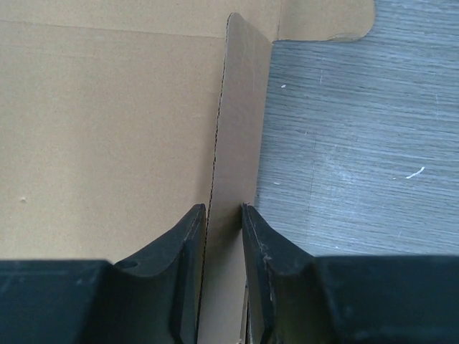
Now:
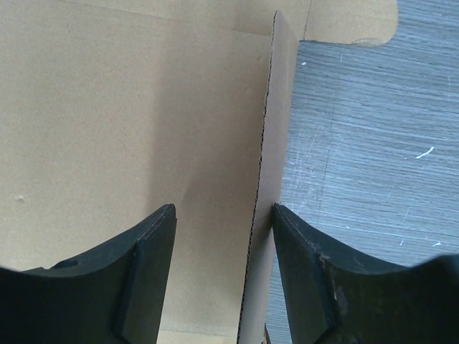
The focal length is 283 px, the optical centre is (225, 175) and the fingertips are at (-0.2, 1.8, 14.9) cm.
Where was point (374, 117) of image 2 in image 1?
[359, 137]
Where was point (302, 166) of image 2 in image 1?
[287, 186]
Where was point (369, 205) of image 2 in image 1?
[359, 225]
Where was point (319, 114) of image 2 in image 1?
[301, 135]
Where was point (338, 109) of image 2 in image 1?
[321, 129]
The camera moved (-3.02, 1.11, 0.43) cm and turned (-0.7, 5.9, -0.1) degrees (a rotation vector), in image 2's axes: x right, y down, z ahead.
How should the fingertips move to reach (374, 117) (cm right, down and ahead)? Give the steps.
Match in image 1: (359, 137)
Lens distortion: small
Corrected for the turn = (359, 137) rotated by (0.7, -5.9, 0.1) degrees = (325, 135)
Shift in x = 325 - 374 = -49 px
Pixels from centre = 325 - 225 = 100 px
Depth = (focal length * move right - pixels from centre * move ahead) / shift = (283 * (-3.02) - 100 * 0.43) / (-49) = (-854.66 - 43) / (-49) = -897.66 / (-49) = 18.3 cm
Right of the camera ~ 9.8 cm
Down from the camera ~ -3.8 cm
From the fingertips = (right, down, depth) - fingertips = (9.8, -3.8, 18.3) - (-0.2, 1.8, 14.9) = (10.0, -5.6, 3.4) cm
Between the fingers? no
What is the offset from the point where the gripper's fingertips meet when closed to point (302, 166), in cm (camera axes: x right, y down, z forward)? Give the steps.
Match in image 1: (287, 186)
Lens distortion: small
Corrected for the turn = (287, 186) rotated by (0.7, -5.9, 0.1) degrees = (257, 182)
Shift in x = 257 - 302 = -45 px
Pixels from centre = 257 - 225 = 32 px
Depth = (focal length * move right - pixels from centre * move ahead) / shift = (283 * (-3.02) - 32 * 0.43) / (-45) = (-854.66 - 13.76) / (-45) = -868.42 / (-45) = 19.3 cm
Right of the camera = (x - centre x) * depth / focal length = (302 - 225) * 19.3 / 283 = 5.3 cm
Down from the camera = (y - centre y) * depth / focal length = (166 - 175) * 19.3 / 283 = -0.6 cm
From the fingertips = (right, down, depth) - fingertips = (5.3, -0.6, 19.3) - (-0.2, 1.8, 14.9) = (5.5, -2.4, 4.4) cm
Between the fingers? no
